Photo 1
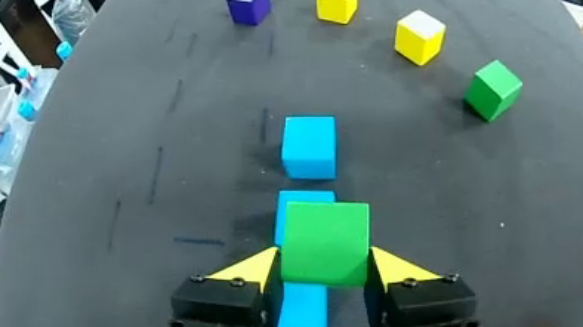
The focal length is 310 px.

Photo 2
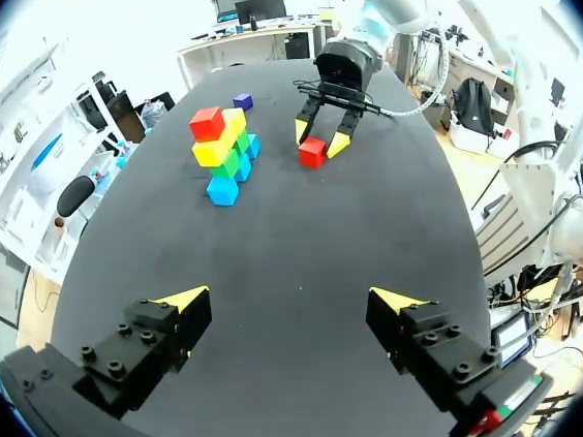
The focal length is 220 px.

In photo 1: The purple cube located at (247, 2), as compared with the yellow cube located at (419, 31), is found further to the left in the image.
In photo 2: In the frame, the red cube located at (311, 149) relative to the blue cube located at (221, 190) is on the right.
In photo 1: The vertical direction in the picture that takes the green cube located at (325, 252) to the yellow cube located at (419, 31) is up.
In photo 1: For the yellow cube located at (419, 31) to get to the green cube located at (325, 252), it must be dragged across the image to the left.
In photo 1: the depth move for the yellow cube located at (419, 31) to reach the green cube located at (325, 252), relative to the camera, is closer
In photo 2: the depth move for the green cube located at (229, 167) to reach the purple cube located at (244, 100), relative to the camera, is farther
